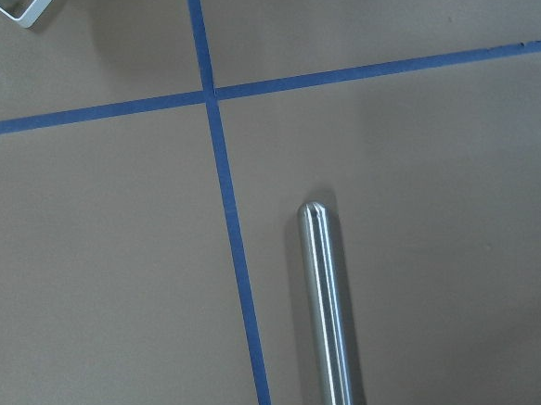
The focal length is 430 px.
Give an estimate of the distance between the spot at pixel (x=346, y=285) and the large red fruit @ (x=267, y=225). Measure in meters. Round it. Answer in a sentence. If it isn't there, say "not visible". not visible
the depth at the metal muddler @ (x=327, y=313)? Measure in meters. Round it. Tell me briefly. If it isn't there, say "not visible". Looks like 0.33 metres.
